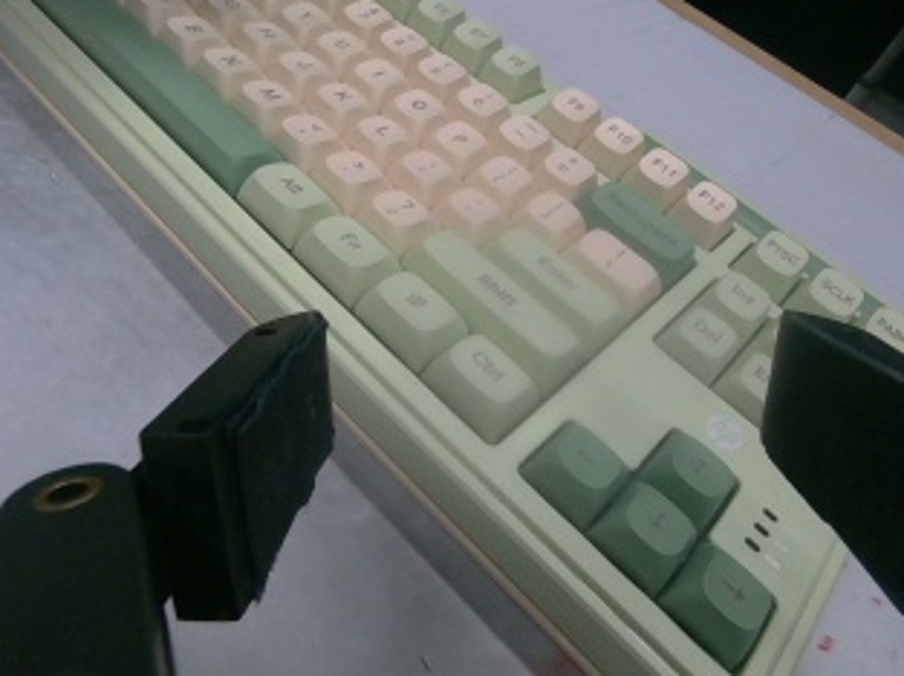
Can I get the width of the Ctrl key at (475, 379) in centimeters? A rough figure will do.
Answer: 2 cm
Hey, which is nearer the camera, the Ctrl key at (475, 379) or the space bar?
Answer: the Ctrl key
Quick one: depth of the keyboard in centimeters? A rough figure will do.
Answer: 18 cm
